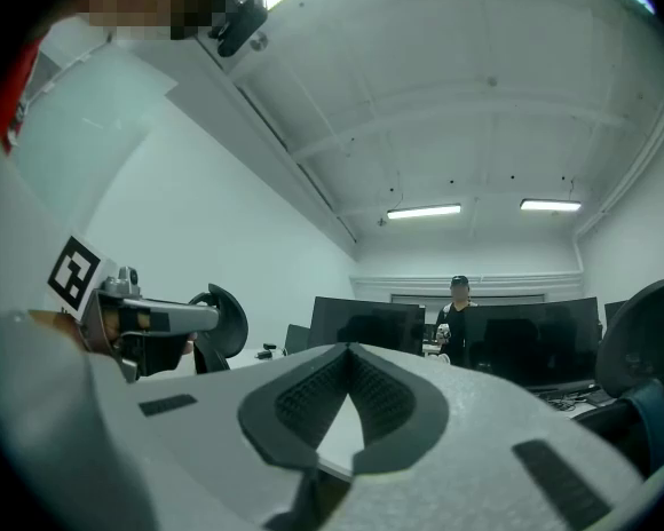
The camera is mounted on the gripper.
The estimated depth of point (347, 118) from the camera is 6.1 ft.
Out of point (345, 420) and point (427, 290), closest to the camera is point (345, 420).
The scene depth at point (349, 246) is 13.8 ft.
The vector from point (247, 213) to point (306, 133) has a length of 5.1 ft.
Measured point to point, point (352, 196) and point (349, 246) are 4.3 ft apart.
Looking through the camera, point (247, 213) is about 6.4 ft away.
Measured from the camera, the farther of point (306, 133) and point (352, 196) is point (352, 196).
A string stretched from point (347, 118) to point (345, 420) would measure 9.4 ft.
